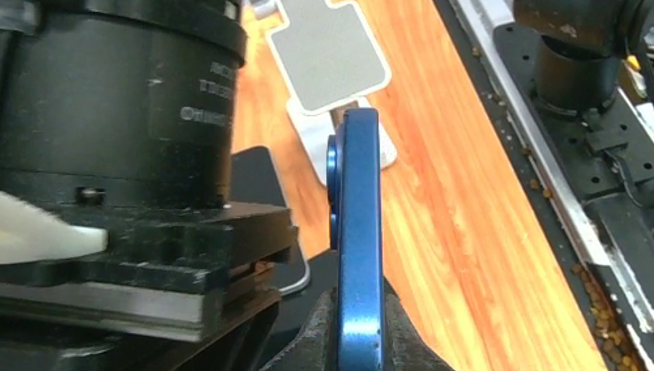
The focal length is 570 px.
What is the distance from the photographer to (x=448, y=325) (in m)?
0.367

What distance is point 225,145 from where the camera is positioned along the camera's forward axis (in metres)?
0.122

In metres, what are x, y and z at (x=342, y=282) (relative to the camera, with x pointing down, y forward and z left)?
(0.016, 0.094, -0.003)

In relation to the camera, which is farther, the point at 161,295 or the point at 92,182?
the point at 92,182

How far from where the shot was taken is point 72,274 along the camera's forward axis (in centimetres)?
7.9

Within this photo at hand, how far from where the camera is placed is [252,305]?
141 millimetres

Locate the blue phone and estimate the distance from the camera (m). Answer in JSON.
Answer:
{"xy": [360, 247], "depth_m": 0.097}

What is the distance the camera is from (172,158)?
4.24 inches

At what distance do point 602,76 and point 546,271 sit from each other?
0.152 m

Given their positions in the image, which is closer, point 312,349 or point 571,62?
point 312,349

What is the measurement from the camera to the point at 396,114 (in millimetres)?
493

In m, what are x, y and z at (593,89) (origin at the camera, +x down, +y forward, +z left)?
(-0.073, 0.420, -0.201)

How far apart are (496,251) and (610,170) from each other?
4.20 inches

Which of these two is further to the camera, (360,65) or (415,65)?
(415,65)

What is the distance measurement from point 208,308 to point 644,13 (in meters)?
0.368

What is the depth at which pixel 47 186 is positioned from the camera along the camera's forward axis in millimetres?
99

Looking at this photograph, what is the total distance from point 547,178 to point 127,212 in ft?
1.279

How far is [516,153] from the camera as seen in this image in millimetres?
464
